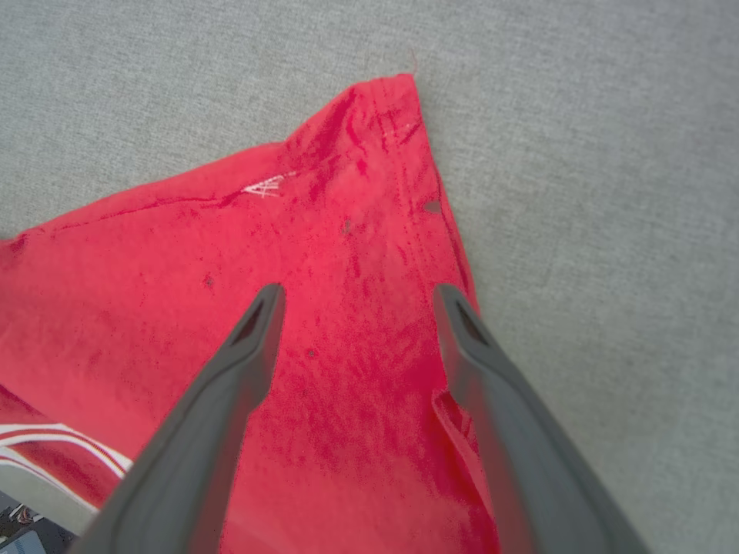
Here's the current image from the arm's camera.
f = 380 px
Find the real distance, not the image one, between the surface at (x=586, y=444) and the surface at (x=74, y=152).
approx. 28.8 centimeters
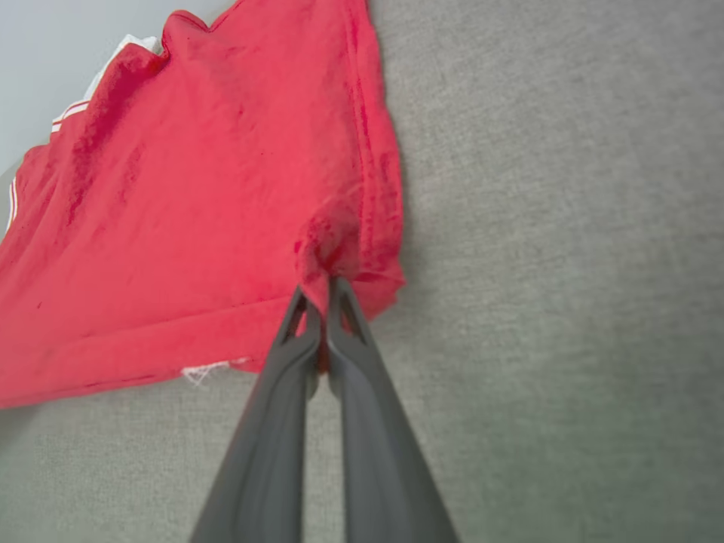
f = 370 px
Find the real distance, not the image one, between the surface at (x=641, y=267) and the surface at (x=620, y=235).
approx. 1.1 centimeters
